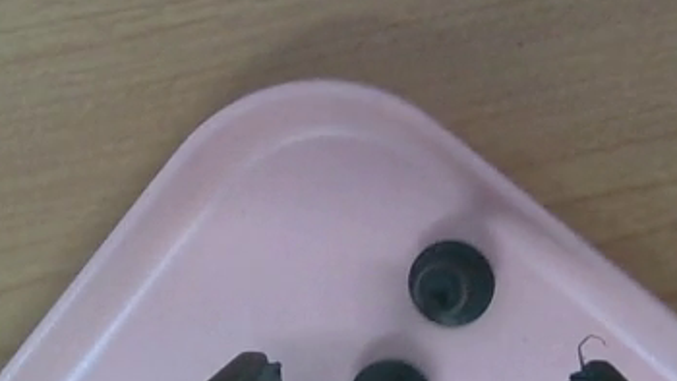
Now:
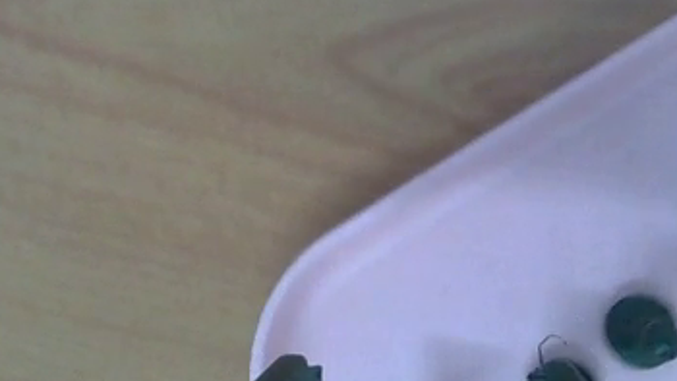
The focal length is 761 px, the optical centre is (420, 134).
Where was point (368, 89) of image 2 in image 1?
out of view
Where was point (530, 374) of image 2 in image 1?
on the gripper
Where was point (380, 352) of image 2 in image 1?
out of view
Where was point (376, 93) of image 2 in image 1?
out of view
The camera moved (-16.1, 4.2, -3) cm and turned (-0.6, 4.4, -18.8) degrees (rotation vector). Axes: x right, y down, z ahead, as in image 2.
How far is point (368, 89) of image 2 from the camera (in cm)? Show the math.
Match in image 1: out of view, so can't triangulate
Depth by eye ≈ 18.0 cm
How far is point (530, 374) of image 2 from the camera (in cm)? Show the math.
Match in image 1: it moves with the camera, so can't triangulate
Depth by eye ≈ 16.4 cm
